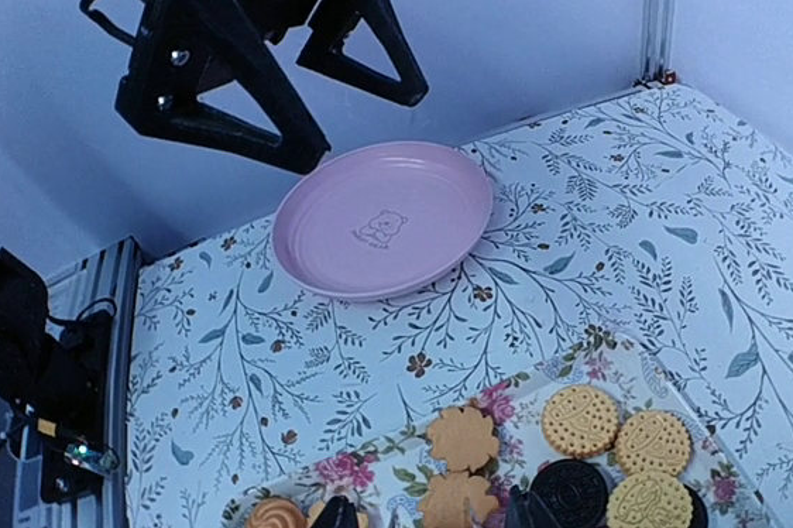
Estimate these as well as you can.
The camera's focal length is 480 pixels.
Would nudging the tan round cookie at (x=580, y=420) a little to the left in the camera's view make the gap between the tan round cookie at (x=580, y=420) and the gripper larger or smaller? smaller
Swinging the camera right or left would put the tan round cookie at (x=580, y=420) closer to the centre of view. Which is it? right
